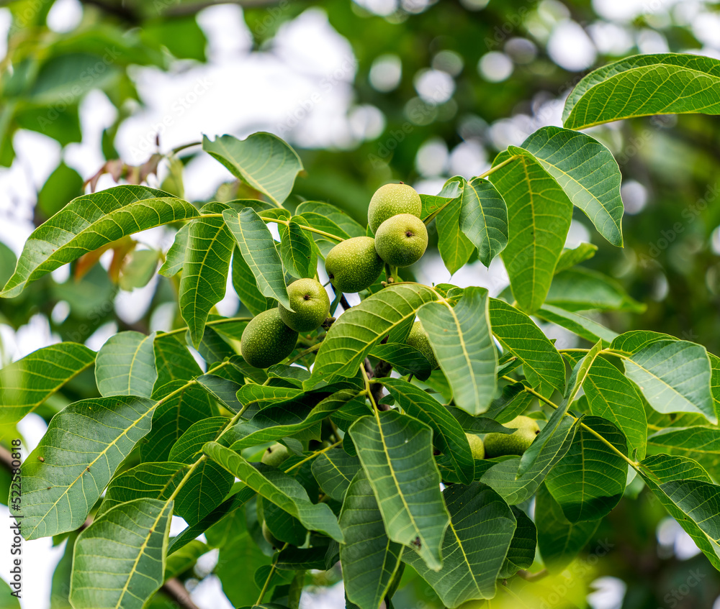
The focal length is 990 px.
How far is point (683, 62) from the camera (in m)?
0.75
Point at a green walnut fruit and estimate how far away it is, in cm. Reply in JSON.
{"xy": [353, 264], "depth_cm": 75.0}
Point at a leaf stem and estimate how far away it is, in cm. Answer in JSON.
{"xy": [582, 425], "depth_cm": 70.8}
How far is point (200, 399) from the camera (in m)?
0.75
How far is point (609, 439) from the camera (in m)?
0.71
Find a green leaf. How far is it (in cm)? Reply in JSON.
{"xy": [404, 481], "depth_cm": 62.6}
